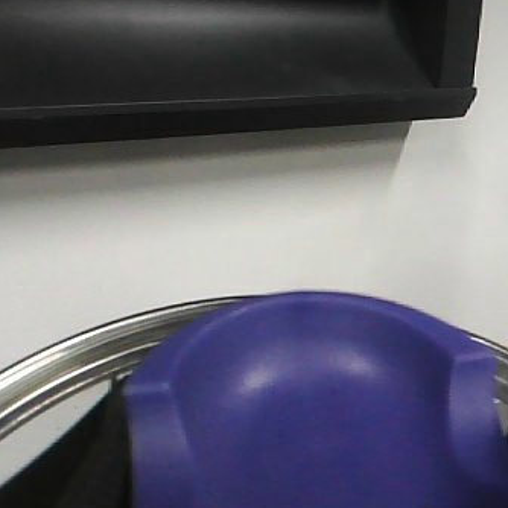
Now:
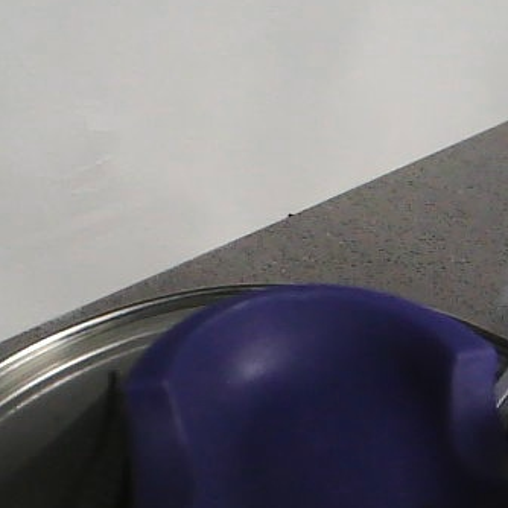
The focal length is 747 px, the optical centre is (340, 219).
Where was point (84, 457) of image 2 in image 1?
on the gripper
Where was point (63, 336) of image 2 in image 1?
moved
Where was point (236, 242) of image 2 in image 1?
hidden
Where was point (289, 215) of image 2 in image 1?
hidden
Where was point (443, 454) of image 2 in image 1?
moved
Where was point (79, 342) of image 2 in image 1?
moved
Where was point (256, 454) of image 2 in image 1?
moved
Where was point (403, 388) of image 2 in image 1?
moved
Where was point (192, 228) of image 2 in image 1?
hidden
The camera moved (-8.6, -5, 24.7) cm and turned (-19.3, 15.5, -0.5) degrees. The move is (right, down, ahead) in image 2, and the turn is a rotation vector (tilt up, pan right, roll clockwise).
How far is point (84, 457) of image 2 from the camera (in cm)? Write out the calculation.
Match in image 1: it moves with the camera, so can't triangulate
Depth by eye ≈ 9.5 cm
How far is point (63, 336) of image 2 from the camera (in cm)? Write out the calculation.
Match in image 1: it moved, so can't triangulate
Depth by eye ≈ 17.8 cm
